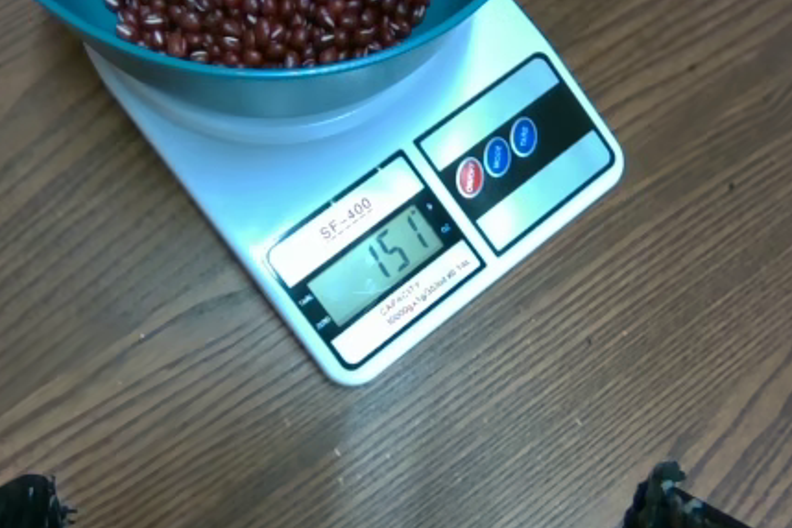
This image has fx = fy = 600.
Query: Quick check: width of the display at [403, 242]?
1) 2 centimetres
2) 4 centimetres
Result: 1
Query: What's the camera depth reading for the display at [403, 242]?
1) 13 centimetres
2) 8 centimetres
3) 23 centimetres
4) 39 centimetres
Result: 3
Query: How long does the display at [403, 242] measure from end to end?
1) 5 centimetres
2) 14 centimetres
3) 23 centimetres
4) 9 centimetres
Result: 1
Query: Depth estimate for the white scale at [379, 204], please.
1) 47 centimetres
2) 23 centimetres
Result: 2
